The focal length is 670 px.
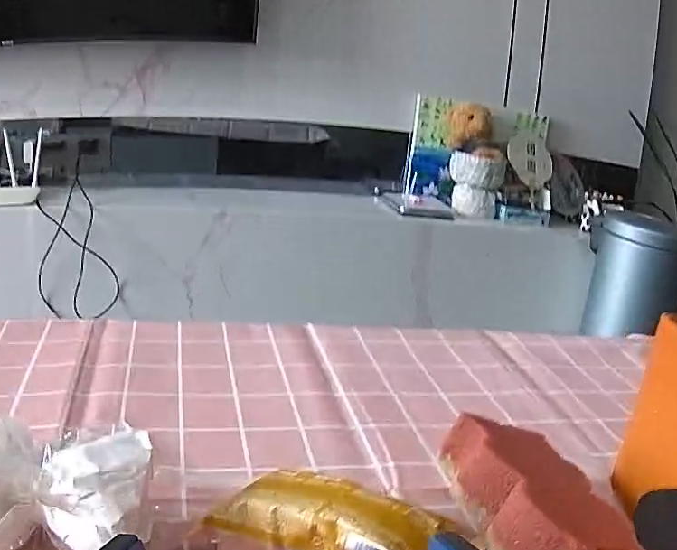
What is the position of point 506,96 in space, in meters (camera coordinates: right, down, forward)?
(0.474, -0.515, 1.833)

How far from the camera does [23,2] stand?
143.5 centimetres

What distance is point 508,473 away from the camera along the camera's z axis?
0.308 meters

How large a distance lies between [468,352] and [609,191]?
159.6 centimetres

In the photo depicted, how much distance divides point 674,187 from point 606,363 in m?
1.676

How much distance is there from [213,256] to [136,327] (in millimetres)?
1002

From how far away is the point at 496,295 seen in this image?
5.664 feet

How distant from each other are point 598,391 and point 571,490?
247 mm

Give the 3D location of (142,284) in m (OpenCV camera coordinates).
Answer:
(-0.457, 0.016, 1.542)

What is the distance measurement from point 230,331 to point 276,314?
1054mm

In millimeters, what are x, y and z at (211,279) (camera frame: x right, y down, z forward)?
(-298, 8, 1572)

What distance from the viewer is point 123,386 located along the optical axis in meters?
0.462

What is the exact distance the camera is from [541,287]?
174.3 cm

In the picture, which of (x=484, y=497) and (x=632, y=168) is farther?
(x=632, y=168)

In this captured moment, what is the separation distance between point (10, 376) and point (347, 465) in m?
0.263

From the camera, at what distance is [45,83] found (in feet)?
5.248

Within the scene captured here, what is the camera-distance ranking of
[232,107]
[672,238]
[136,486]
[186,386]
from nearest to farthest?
[136,486] < [186,386] < [672,238] < [232,107]

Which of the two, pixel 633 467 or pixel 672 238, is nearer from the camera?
pixel 633 467

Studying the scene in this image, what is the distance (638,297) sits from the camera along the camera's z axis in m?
1.551

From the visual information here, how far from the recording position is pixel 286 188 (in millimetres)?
1786

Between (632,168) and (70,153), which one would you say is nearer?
(70,153)

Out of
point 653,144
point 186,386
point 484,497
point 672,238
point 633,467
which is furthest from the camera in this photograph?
point 653,144

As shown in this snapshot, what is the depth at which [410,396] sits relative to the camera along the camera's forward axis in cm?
49.3
